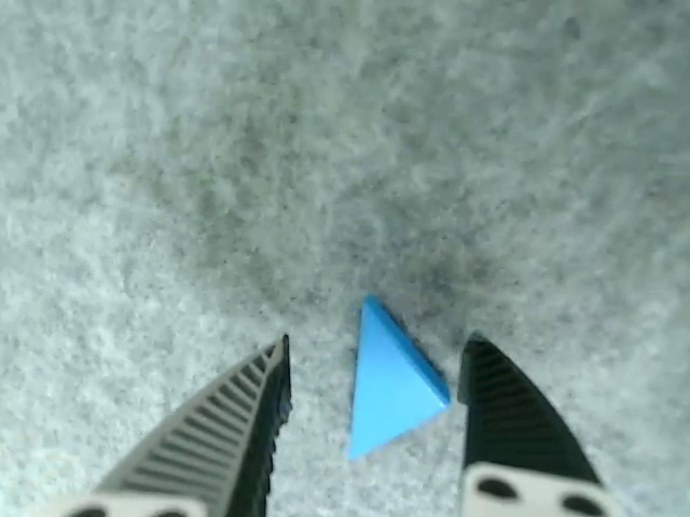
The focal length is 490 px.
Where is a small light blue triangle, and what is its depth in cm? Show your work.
Location: (390, 386)
Edge pixels: (355, 376), (447, 385)
Size in pixels = √((447 - 355)² + (385 - 376)²) = 92 px
Actual size ≈ 2.4 cm
Depth = focal length × actual size / size in pixels = 490 × 2.4 / 92 = 12.8 cm
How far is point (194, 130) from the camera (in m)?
0.12
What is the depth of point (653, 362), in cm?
11.6
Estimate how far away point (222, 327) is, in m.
0.14
